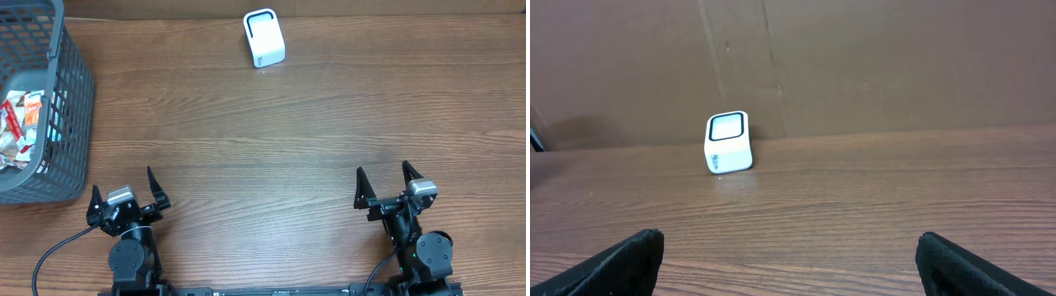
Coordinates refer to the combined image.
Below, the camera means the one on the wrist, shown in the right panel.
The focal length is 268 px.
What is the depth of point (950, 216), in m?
0.345
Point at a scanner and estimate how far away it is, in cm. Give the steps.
Location: (728, 142)
Endpoints: (704, 145), (750, 139)
Size in the image = sqrt((750 - 704)^2 + (145 - 139)^2) = 46 px
Actual size: about 8.7 cm
Distance from the camera = focal length * actual size / size in the image = 268 * 8.7 / 46 = 50.7 cm
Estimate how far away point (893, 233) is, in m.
0.331
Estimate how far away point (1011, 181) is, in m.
0.388
